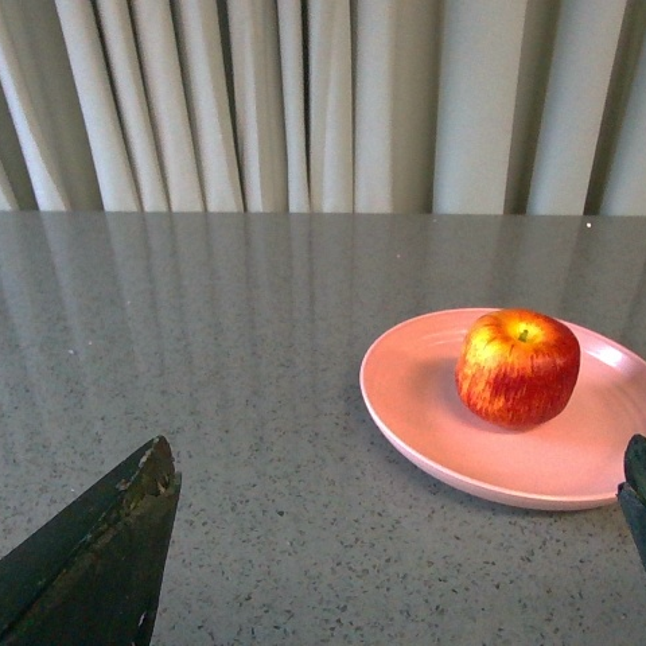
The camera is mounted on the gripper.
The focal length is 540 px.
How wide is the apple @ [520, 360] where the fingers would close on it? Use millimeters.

66 mm

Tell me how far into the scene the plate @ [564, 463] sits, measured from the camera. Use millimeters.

304 mm

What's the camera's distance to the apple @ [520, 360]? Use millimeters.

296 mm

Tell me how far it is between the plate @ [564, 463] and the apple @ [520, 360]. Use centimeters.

7 cm

